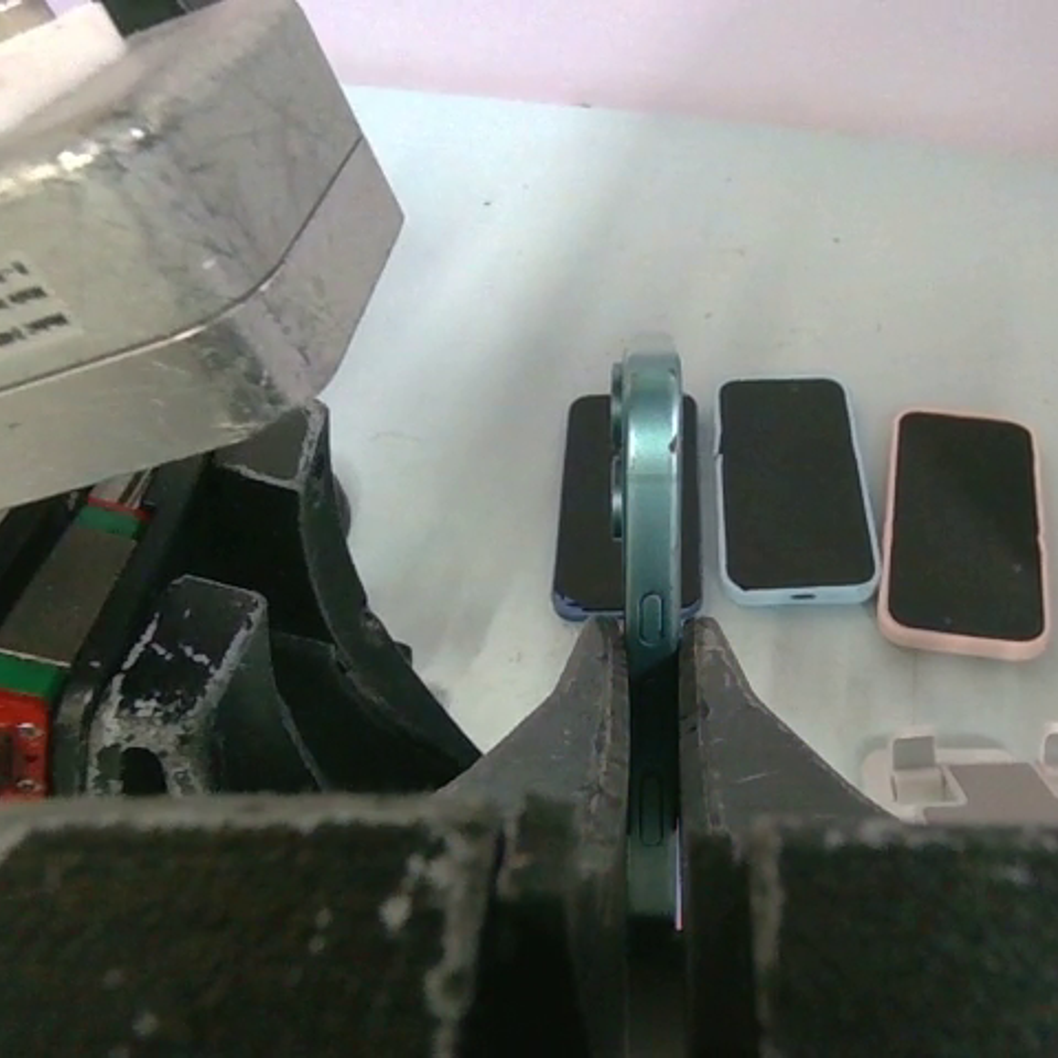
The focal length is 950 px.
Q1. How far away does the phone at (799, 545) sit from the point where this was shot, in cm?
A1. 45.7

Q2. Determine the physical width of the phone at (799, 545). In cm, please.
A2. 7.3

